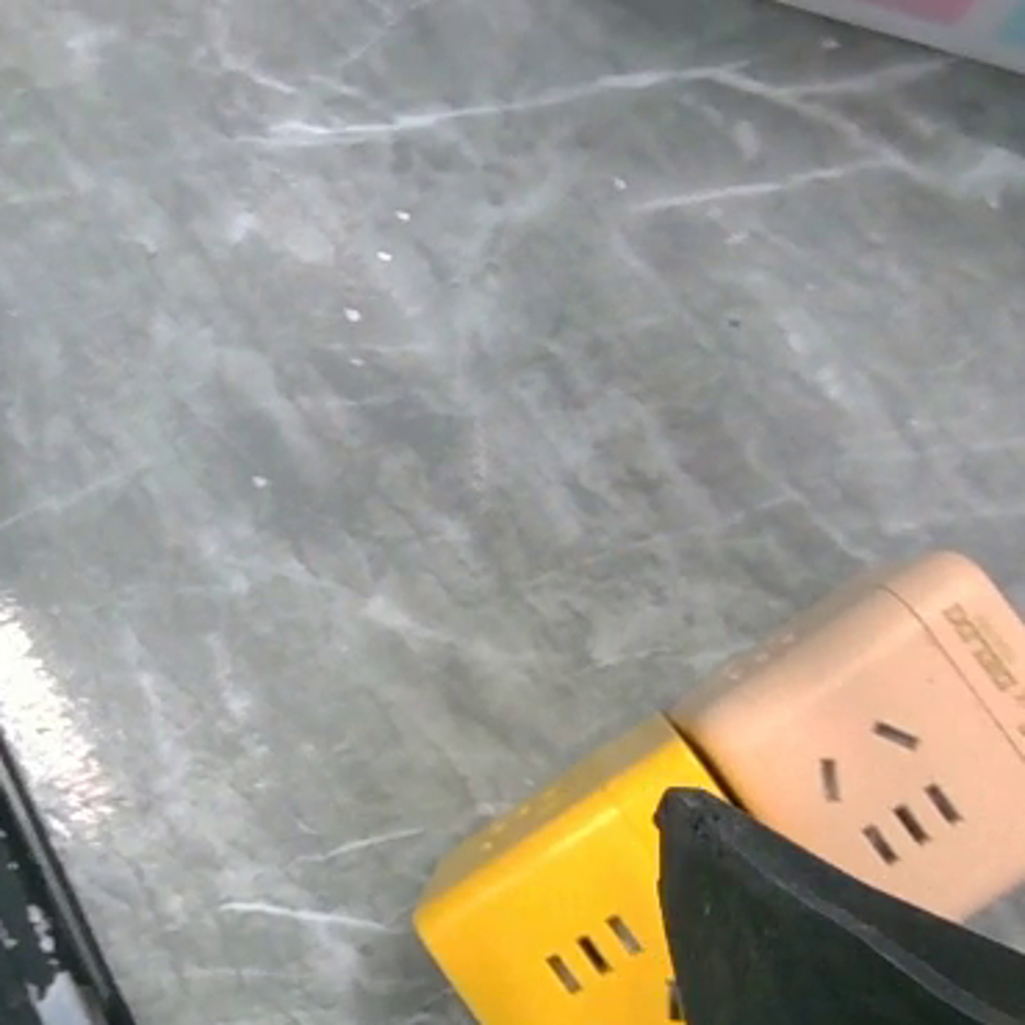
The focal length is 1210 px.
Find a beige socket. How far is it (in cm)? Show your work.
Location: (896, 732)
Endpoints: (810, 609), (1005, 892)
Size in the image = √((1005 - 810)² + (892 - 609)²) = 344 px
True size ≈ 6.0 cm
Distance from the camera = focal length · true size / size in the image = 1210 · 6.0 / 344 = 21.1 cm
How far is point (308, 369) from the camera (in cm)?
28.1
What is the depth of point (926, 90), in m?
0.274
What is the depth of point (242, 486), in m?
0.281
